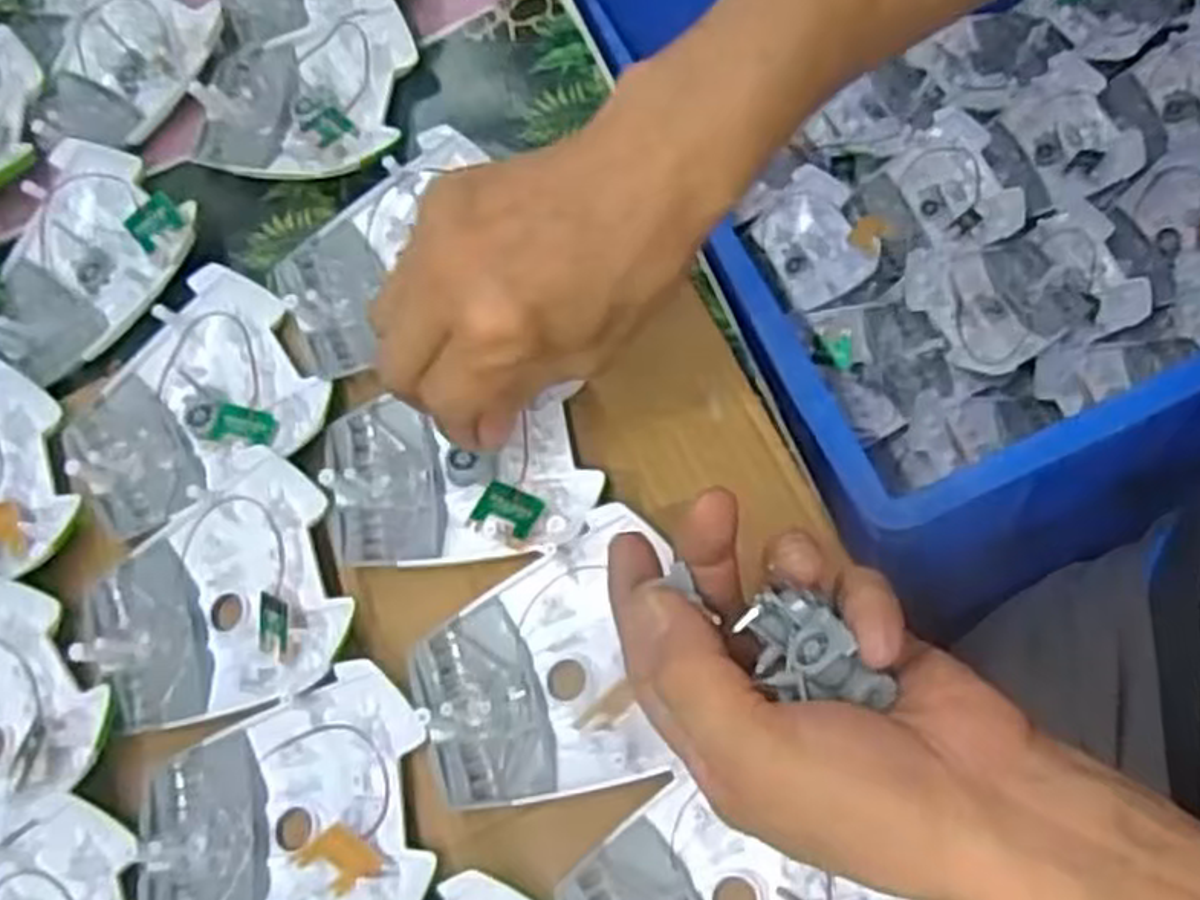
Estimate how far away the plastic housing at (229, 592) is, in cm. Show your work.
Opposite edges: (92, 680), (318, 489)
Physical size ~ 11.7 cm
Size in pixels = sqrt((318 - 92)**2 + (680 - 489)**2) = 296 px
Focal length ~ 1080 px
Distance = focal length * physical size / size in pixels = 1080 * 11.7 / 296 = 42.7 cm
